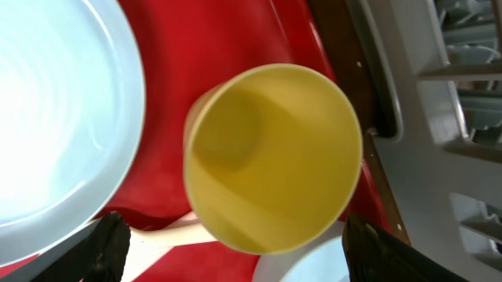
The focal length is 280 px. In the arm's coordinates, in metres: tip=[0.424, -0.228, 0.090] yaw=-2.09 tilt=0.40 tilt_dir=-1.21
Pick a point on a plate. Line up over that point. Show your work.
Plate: pixel (51, 88)
Going straight down, the gripper lands at: (198, 160)
Error right in the image ≈ -0.081 m
Error up in the image ≈ 0.045 m
Image right, in the arm's axes = (cos(yaw), sin(yaw)) = (cos(-2.09), sin(-2.09)) = (-0.496, -0.868)
Image up, in the arm's axes = (-sin(yaw), cos(yaw)) = (0.868, -0.496)
Move = error right × image right + error up × image up = -0.081 × (-0.496, -0.868) + 0.045 × (0.868, -0.496) = (0.079, 0.048) m
New position = tip + move = (0.424, -0.228) + (0.079, 0.048) = (0.503, -0.180) m
Distance to move = √(0.079² + 0.048²) = 0.092 m
Lined up already (within 0.02 m)? 0.092 ≥ 0.02, so no
